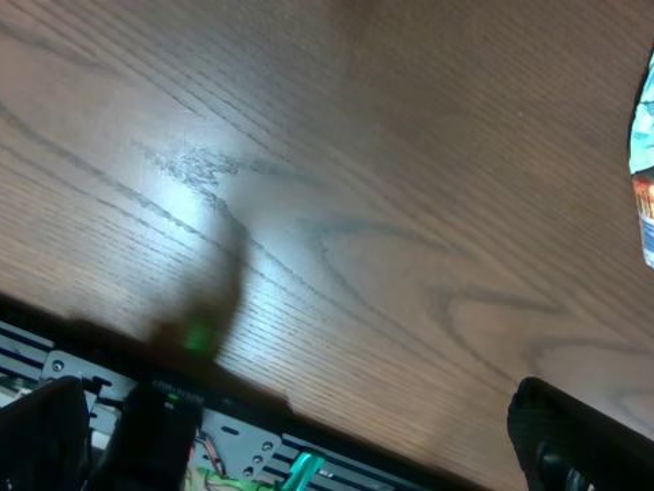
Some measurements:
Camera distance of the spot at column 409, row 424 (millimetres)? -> Approx. 412 millimetres.
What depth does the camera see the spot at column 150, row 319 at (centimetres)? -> Approx. 34.4 centimetres.
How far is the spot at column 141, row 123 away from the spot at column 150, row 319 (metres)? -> Approx. 0.155 metres.
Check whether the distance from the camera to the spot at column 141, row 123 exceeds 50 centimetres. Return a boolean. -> False
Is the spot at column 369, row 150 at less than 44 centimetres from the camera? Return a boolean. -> True
